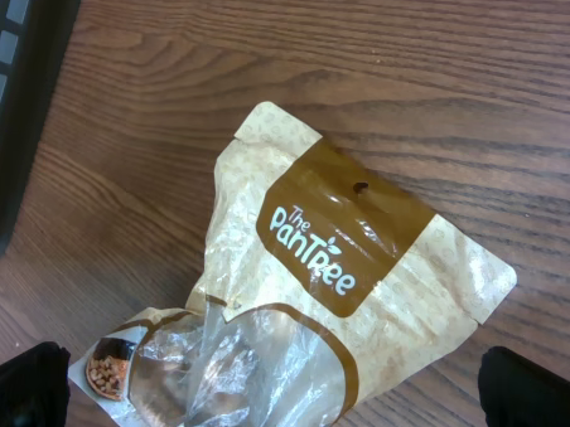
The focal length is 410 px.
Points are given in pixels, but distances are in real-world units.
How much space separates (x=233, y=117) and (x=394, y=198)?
0.13 m

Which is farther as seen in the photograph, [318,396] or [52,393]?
[318,396]

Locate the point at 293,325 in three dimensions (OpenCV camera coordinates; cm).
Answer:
(0.4, 5.3, 19.2)

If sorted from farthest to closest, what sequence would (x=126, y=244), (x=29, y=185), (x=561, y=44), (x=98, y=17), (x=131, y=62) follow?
(x=29, y=185) → (x=98, y=17) → (x=131, y=62) → (x=126, y=244) → (x=561, y=44)

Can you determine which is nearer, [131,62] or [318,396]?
[318,396]

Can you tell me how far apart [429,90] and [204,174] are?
0.15 metres

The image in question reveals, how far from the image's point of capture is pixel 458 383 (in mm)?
182

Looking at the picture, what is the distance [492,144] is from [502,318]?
0.08 meters

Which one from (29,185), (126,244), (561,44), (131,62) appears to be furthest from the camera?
(29,185)

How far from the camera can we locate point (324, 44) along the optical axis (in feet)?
0.78

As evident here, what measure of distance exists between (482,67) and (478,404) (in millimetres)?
153

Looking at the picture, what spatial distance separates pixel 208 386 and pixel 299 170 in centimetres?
12.4

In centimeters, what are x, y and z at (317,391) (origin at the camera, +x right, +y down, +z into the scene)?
(1.5, 8.3, 19.1)

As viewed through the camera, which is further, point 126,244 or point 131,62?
point 131,62

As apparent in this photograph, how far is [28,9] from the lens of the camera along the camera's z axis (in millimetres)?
357

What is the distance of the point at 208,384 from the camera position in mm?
217

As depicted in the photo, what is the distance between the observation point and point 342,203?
193 millimetres

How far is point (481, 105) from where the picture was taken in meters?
0.19

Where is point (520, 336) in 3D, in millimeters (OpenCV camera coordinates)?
(99, 52, 171)

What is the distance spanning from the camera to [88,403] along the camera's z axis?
1.073 feet

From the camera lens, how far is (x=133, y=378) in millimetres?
239

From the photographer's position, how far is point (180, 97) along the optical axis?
0.30 metres

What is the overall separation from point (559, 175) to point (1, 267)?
1.639 ft
